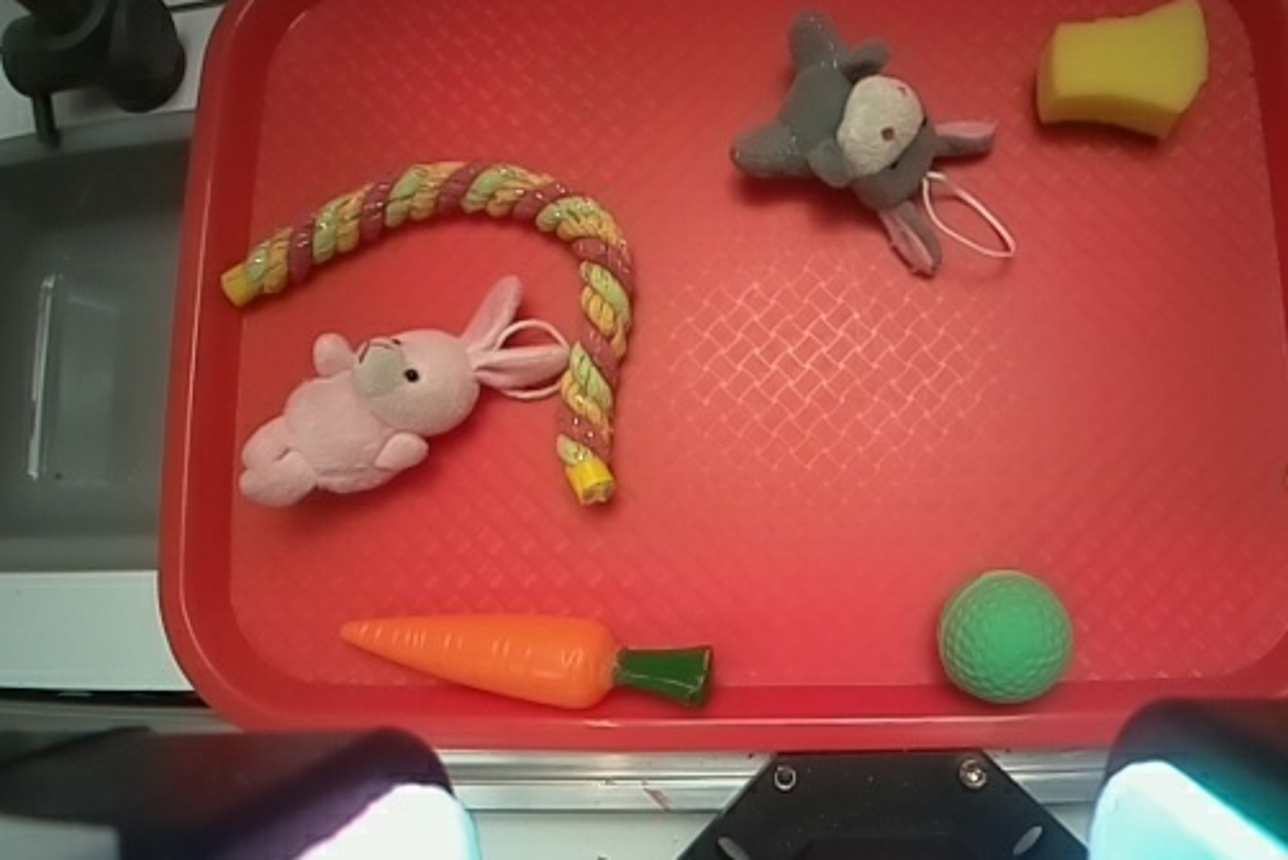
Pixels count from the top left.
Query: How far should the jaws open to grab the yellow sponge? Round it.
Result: about 4 centimeters
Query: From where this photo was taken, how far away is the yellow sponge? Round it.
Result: about 28 centimeters
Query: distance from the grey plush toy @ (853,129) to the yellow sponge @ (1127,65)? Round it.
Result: about 10 centimeters
